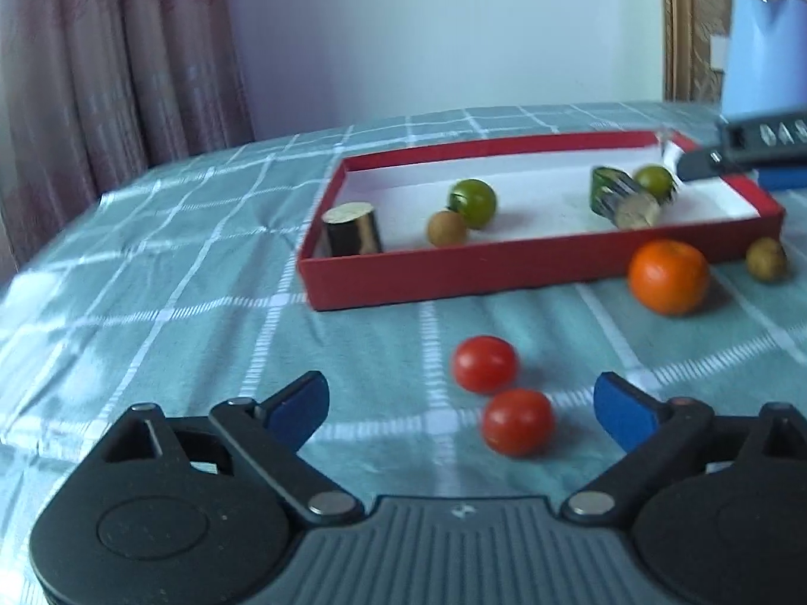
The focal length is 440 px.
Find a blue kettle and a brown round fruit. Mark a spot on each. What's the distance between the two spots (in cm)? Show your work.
Blue kettle: at (770, 60), depth ≈ 42.6 cm
Brown round fruit: at (446, 229), depth ≈ 28.0 cm
Offset across the image ≈ 48.2 cm
Depth offset = 42.6 - 28.0 = 14.6 cm
Total distance = √(offset across the image² + depth offset²) = √(48.2² + 14.6²) = 50.4 cm
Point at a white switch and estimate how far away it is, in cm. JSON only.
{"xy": [717, 41], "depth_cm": 88.0}
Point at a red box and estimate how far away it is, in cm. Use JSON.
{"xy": [575, 253], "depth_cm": 24.0}
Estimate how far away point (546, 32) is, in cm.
104.3
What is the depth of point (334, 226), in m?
0.26
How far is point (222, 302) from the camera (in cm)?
25.9
